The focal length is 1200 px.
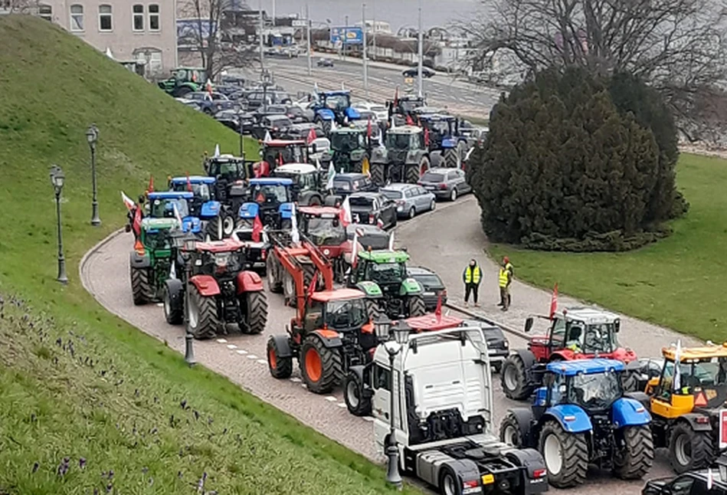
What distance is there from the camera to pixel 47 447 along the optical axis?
479 inches

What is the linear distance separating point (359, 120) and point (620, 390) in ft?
156

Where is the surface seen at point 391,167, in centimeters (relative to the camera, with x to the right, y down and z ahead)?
(123, -346, 5191)

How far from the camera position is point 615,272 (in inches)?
1485

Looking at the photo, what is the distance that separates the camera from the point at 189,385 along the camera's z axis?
21.5 m

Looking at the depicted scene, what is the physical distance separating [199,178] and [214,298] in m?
13.8

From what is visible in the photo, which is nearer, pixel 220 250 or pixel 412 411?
pixel 412 411

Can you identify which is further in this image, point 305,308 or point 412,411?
point 305,308

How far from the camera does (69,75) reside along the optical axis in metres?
55.4

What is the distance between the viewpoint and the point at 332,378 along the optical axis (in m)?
23.9

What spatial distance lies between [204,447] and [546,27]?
4141cm

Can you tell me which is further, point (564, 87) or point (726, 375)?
point (564, 87)

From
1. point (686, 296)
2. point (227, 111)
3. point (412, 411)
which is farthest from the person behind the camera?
point (227, 111)

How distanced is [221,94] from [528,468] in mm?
62074

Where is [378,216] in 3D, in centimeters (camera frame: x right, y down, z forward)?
(52, -111, 4300)

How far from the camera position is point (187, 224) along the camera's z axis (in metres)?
36.2

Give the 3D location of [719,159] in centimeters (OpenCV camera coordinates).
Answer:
(1903, -468, 6406)

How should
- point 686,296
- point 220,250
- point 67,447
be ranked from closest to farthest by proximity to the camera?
point 67,447 < point 220,250 < point 686,296

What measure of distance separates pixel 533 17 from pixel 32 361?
1606 inches

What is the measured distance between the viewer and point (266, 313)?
29.3 metres

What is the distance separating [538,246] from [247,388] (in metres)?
18.5

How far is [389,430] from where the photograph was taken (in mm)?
19781

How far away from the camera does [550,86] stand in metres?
43.6
